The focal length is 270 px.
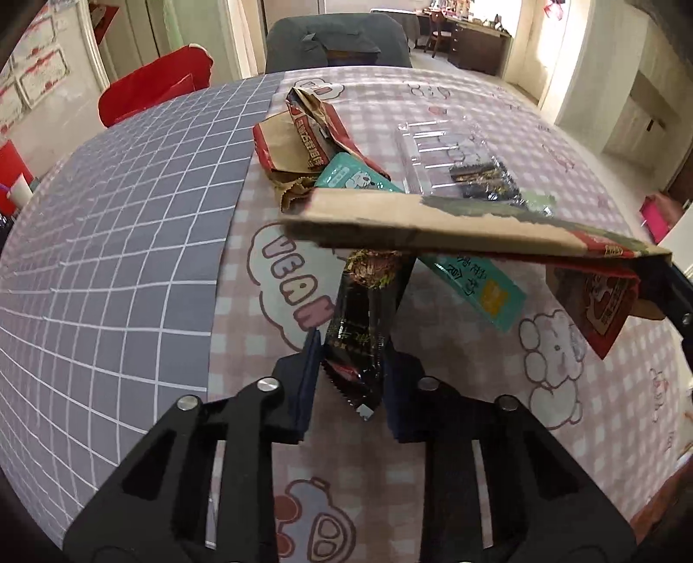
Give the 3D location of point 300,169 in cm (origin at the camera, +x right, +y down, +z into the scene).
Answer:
(-3.3, -6.7, 17.3)

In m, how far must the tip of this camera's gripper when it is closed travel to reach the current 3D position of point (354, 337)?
0.02

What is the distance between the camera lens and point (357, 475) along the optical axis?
0.330 ft

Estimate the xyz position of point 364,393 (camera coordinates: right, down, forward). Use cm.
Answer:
(0.7, 5.2, 10.2)

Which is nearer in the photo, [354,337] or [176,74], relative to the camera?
[354,337]

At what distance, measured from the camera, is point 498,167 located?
20.2cm

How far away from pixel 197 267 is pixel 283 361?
111 mm

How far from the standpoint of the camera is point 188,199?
0.20 meters

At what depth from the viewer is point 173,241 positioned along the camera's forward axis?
0.576 ft

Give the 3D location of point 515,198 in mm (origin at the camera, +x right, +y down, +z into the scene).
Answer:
(131, -54, 175)

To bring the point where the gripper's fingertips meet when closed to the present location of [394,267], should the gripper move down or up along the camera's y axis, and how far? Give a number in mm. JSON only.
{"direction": "up", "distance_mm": 34}

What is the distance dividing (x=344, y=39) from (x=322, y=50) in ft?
0.29

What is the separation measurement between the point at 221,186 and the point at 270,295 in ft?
0.39

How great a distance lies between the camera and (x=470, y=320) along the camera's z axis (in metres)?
0.14

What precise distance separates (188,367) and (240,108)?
0.32m

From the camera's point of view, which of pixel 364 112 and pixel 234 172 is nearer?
pixel 234 172

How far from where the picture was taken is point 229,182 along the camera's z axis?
0.21 m

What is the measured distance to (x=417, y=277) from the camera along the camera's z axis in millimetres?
158

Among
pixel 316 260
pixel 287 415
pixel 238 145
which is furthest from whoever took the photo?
pixel 238 145

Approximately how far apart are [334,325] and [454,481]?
0.287 feet

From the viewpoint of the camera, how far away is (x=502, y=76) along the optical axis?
2509mm

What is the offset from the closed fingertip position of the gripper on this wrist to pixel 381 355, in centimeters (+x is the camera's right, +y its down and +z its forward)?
(1.3, 0.0, -3.0)

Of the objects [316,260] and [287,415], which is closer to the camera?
[287,415]

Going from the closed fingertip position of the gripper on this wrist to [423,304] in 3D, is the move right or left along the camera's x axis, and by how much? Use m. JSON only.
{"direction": "right", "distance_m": 0.044}

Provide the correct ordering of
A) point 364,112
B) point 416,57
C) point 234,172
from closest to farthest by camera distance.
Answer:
point 234,172 < point 364,112 < point 416,57

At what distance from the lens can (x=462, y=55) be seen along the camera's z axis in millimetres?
2443

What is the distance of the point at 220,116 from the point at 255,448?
368mm
